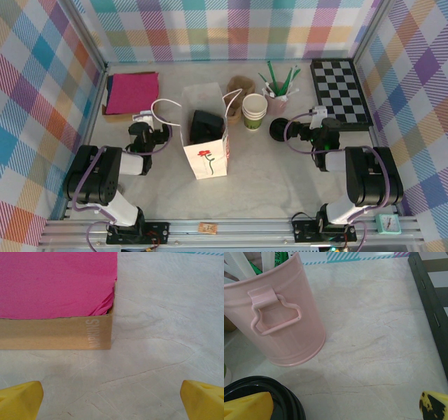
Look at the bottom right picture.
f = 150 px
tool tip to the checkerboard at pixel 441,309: 154mm
